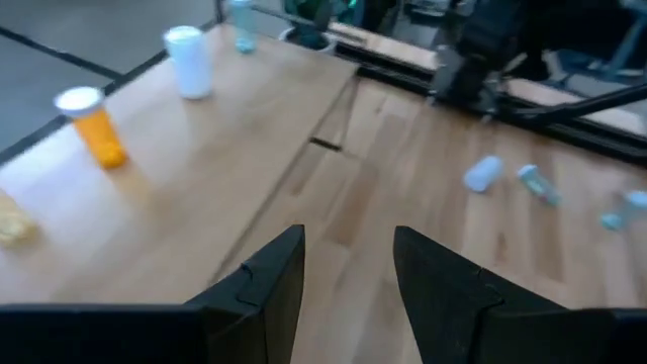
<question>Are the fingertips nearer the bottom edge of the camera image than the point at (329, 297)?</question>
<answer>No.</answer>
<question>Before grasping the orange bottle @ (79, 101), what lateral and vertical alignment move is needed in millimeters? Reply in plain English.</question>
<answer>Move 178mm to the left and 33mm up to align with the orange bottle @ (79, 101).</answer>
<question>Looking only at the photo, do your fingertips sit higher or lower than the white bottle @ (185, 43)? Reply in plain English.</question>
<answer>In the photo, the fingertips appear lower than the white bottle @ (185, 43).</answer>
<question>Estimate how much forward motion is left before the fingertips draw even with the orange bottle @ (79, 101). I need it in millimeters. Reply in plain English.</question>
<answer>129mm more.</answer>
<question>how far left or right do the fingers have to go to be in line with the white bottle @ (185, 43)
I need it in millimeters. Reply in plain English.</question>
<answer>From here, 136mm to the left.</answer>
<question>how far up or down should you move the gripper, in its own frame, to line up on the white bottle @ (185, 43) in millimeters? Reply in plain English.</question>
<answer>It's 74mm up.</answer>
